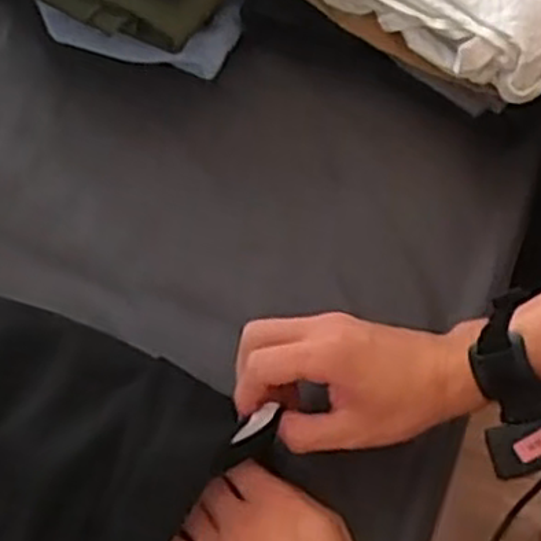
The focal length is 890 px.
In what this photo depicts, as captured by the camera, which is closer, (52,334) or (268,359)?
(268,359)

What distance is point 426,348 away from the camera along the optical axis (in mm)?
544

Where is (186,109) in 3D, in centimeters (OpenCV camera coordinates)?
(-6.8, -13.2, 72.1)

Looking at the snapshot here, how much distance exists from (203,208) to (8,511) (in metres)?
0.253

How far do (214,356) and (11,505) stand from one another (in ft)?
0.506

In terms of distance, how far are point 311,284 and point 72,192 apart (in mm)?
200

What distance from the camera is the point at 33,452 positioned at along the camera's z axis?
553 mm

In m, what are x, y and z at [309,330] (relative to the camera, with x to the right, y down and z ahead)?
(0.024, 0.035, 0.538)

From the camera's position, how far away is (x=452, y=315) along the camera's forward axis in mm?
643

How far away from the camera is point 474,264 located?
65.5 centimetres

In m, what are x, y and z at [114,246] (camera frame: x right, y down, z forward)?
(-0.115, -0.019, 0.676)

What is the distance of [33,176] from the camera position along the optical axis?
27.76 inches

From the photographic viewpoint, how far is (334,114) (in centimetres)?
70.6

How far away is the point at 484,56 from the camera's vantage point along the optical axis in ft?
1.988

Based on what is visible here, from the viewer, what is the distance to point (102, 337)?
0.595 metres

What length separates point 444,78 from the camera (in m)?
0.676

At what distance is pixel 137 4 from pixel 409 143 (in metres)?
0.234

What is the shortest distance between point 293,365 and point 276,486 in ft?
0.286

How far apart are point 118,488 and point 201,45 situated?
0.376m
